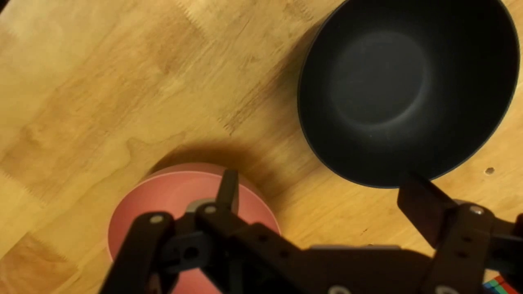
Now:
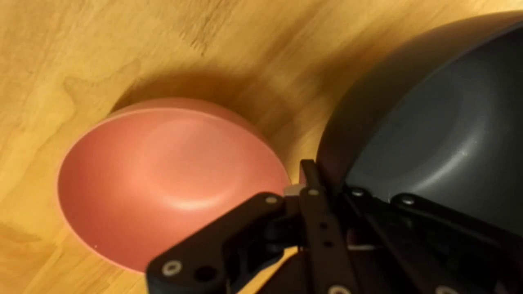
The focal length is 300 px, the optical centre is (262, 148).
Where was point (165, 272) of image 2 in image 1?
on the gripper
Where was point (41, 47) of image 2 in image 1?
[119, 116]
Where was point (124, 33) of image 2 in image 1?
[179, 114]
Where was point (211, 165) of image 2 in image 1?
hidden
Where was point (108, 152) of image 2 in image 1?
[147, 195]
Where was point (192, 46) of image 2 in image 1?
[224, 128]
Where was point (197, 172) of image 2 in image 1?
hidden
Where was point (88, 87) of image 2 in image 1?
[143, 146]
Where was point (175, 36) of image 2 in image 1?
[213, 120]
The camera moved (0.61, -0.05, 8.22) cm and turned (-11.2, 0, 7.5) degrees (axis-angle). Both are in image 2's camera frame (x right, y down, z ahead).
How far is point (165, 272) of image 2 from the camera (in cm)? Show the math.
Match in image 1: it moves with the camera, so can't triangulate
Depth ≈ 8.3 cm
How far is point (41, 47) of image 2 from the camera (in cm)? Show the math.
Match in image 1: (119, 116)
Lens distortion: small
Corrected for the turn = (119, 116) rotated by (11.2, 0, -7.5) degrees = (107, 75)
Disparity in x = 107 − 41 = 66 px
Pixels from centre = 107 − 262 = -155 px
Depth = (focal length × move right − pixels from centre × move ahead) ÷ disparity = (300 × 0.61 − (-155) × 8.22) ÷ 66 = (183 − (-1274.1)) ÷ 66 = 1457.1 ÷ 66 = 22.1 cm
